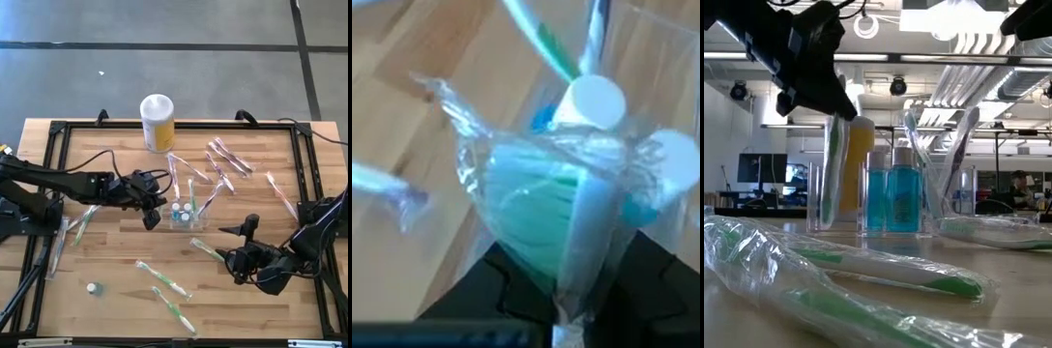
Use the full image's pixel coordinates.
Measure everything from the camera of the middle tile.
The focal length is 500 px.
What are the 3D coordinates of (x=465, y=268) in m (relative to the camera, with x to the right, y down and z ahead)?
(-0.029, 0.044, 0.240)

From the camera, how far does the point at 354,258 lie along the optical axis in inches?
9.09

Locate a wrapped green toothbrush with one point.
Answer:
(558, 206)

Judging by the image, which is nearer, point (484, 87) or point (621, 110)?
point (621, 110)

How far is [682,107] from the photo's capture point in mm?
307

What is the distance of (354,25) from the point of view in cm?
28.3

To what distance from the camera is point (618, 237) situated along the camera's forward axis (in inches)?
3.14

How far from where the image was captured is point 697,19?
1.119 feet

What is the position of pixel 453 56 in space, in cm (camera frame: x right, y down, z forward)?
(-4.3, -6.9, 28.8)

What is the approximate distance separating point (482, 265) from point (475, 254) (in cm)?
17.2

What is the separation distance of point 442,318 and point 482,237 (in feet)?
0.620

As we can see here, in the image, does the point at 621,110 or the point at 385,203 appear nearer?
the point at 621,110

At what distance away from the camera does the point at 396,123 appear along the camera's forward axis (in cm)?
26.3

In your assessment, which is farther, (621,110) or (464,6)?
(464,6)

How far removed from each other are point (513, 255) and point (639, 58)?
0.869ft

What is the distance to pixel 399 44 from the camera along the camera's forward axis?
28.4 cm

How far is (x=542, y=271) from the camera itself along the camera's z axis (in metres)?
0.074

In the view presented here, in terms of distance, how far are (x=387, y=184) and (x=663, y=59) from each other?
192 millimetres
